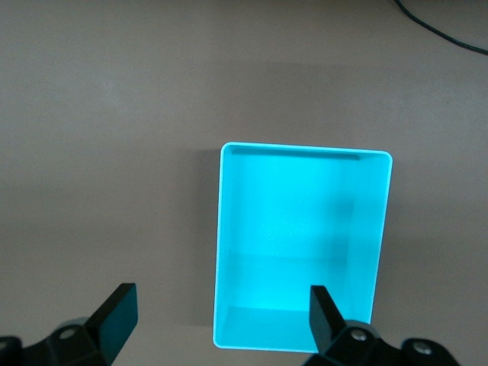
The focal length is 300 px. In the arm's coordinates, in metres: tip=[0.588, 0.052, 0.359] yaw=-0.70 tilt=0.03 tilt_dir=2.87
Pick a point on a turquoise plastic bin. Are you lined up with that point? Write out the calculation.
Turquoise plastic bin: pixel (301, 244)
Spot straight below the gripper: (242, 192)
Offset right in the image ≈ 0.105 m
Offset up in the image ≈ -0.096 m
Image right, in the arm's axes = (cos(yaw), sin(yaw)) = (cos(-0.70), sin(-0.70)) = (0.765, -0.644)
Image up, in the arm's axes = (-sin(yaw), cos(yaw)) = (0.644, 0.765)
Move = offset right · image right + offset up · image up = 0.105 · (0.765, -0.644) + (-0.096) · (0.644, 0.765) = (0.019, -0.141) m
New position = tip + move = (0.588, 0.052) + (0.019, -0.141) = (0.607, -0.089) m
Distance to move = √(0.019² + (-0.141)²) = 0.142 m
Lined up (within 0.02 m)? 0.142 ≥ 0.02, so no
